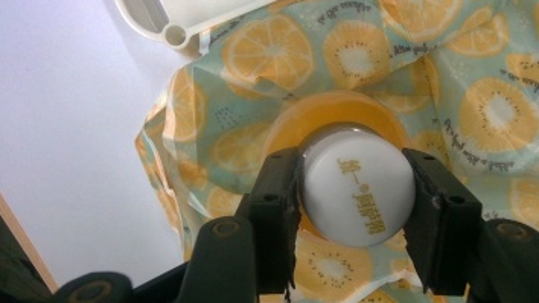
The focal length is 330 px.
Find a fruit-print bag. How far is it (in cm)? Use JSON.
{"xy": [474, 55], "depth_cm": 20.7}
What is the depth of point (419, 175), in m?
0.094
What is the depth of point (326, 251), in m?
0.194
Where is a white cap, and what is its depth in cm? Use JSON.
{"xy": [358, 188], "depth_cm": 9.1}
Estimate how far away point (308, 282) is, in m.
0.195
